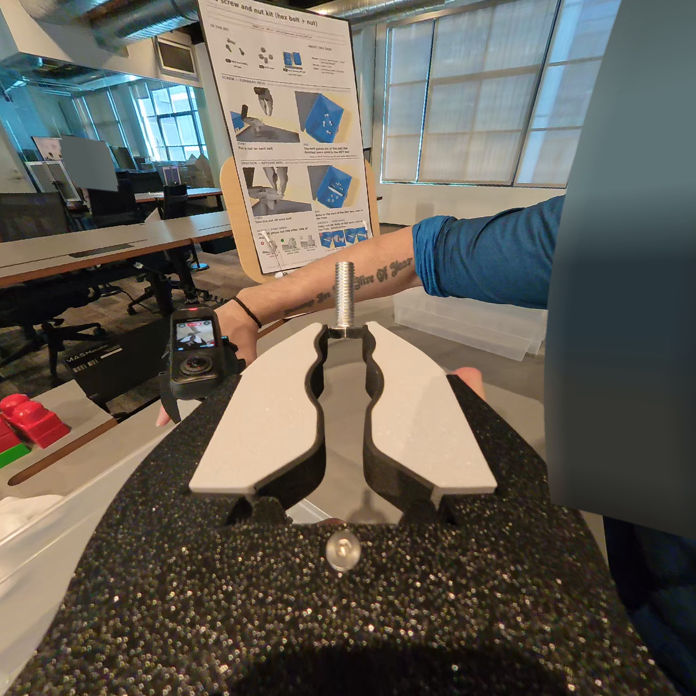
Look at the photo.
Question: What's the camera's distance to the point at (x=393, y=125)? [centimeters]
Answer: about 496.1 centimeters

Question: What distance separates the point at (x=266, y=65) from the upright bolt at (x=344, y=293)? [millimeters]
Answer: about 627 millimeters

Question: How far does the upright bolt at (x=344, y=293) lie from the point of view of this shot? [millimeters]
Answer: about 138 millimeters

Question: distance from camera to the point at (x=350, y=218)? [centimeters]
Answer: about 66.9 centimeters

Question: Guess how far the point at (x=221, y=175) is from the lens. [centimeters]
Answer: about 52.5 centimeters

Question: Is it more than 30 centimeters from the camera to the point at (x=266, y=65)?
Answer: yes

